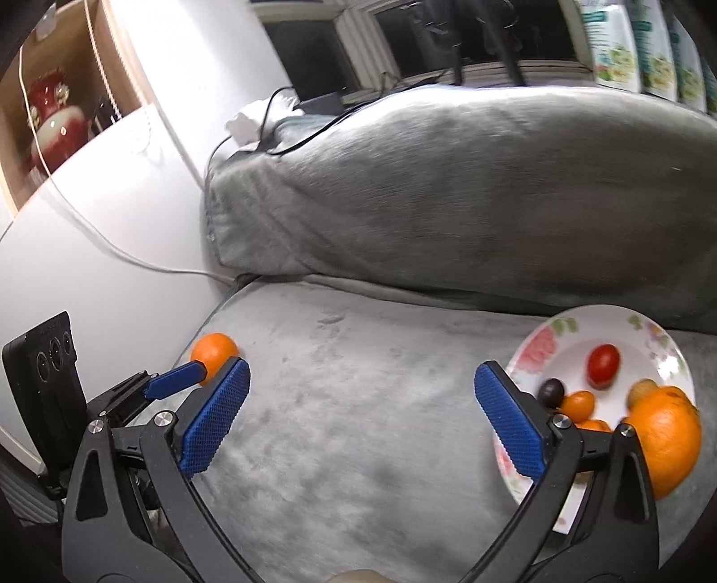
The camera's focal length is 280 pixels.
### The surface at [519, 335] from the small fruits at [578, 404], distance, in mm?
93 mm

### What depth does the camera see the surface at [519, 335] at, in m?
0.219 m

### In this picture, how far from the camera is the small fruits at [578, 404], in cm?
13.3 cm

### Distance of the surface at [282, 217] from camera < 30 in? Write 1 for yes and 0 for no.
1

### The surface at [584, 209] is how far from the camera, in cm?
13.4 cm

